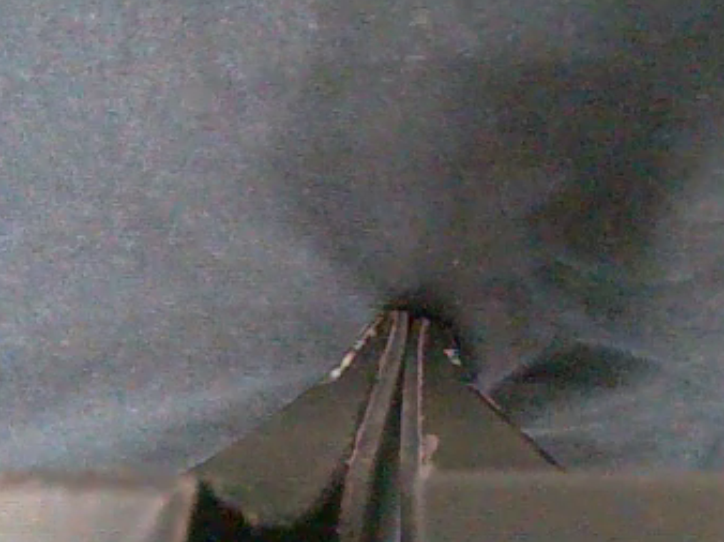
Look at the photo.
How far into the scene is the spot at (677, 183), counting from the camera? (Unit: inches) Number only. Answer: 4.6
Report the depth value at the spot at (48, 151). (Unit: inches) Number only. Answer: 5.2
Is the spot at (54, 138) less than 8 inches from the camera? (yes/no) Answer: yes
